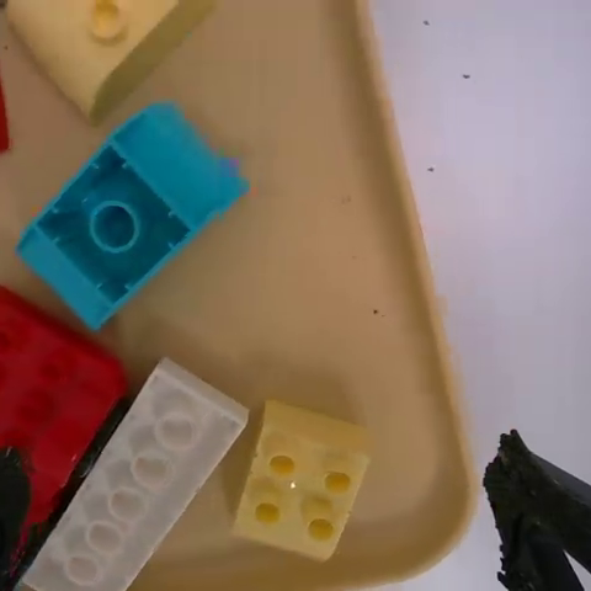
- For the pale yellow four-stud brick at 303,482, is its width over 1.8 cm?
- Yes.
- Judging by the image, how wide do you think the blue brick at 134,209 is, in cm? Reply in plain English.
- The real width of the blue brick at 134,209 is roughly 3.2 cm.
- How long is the blue brick at 134,209, measured along its longest visible side, in cm? Reply in plain English.
- Tip to tip, the blue brick at 134,209 measures about 5.8 cm.
- Let me check the distance from the blue brick at 134,209 to the pale yellow four-stud brick at 303,482. Report lengths in cm. Reply in plain English.
- The direct distance between the blue brick at 134,209 and the pale yellow four-stud brick at 303,482 works out to 9.1 cm.
- Is the white brick at 134,486 farther from the camera than the blue brick at 134,209, or is it the other way around? Reply in plain English.
- Of the white brick at 134,486 and the blue brick at 134,209, the more distant from the viewpoint is the white brick.
